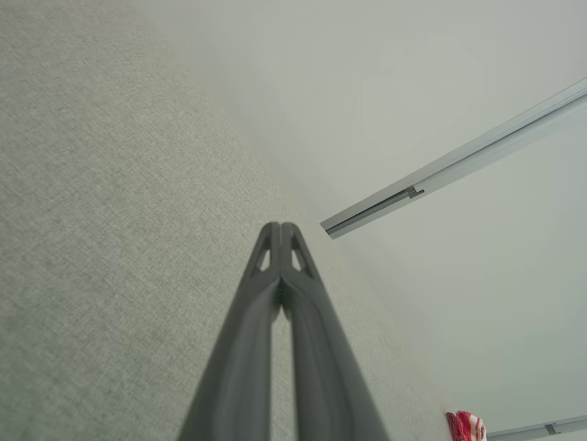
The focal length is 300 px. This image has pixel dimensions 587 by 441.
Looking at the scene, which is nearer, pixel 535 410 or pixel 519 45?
pixel 519 45

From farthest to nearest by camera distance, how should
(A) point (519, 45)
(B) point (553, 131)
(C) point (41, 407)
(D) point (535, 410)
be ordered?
(D) point (535, 410)
(B) point (553, 131)
(A) point (519, 45)
(C) point (41, 407)

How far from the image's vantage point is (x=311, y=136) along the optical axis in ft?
2.277

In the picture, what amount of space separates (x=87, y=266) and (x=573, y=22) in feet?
2.614

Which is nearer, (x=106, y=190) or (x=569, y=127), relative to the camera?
(x=106, y=190)

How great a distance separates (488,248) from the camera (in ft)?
2.489

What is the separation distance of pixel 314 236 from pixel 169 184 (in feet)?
0.757

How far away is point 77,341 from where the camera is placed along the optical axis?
0.136m

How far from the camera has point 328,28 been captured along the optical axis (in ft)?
1.906

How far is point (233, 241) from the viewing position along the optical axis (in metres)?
0.260

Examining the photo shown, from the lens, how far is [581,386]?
932mm

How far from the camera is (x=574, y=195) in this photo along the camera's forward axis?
2.143 ft

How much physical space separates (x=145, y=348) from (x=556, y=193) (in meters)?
0.844

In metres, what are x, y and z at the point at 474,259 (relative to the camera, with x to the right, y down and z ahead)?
(0.469, 0.100, 0.781)

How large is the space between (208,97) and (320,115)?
0.350 meters

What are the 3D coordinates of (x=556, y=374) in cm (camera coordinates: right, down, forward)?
(82.1, 48.1, 92.3)

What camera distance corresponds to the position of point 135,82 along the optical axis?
0.261m

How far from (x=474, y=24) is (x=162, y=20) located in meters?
0.629

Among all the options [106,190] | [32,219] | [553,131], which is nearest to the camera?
[32,219]

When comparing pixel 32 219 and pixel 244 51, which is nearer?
pixel 32 219

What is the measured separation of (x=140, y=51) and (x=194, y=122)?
91 millimetres

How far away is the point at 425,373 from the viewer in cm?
51.4

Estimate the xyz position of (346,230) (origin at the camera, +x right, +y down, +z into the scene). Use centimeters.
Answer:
(14.4, 2.5, 81.2)
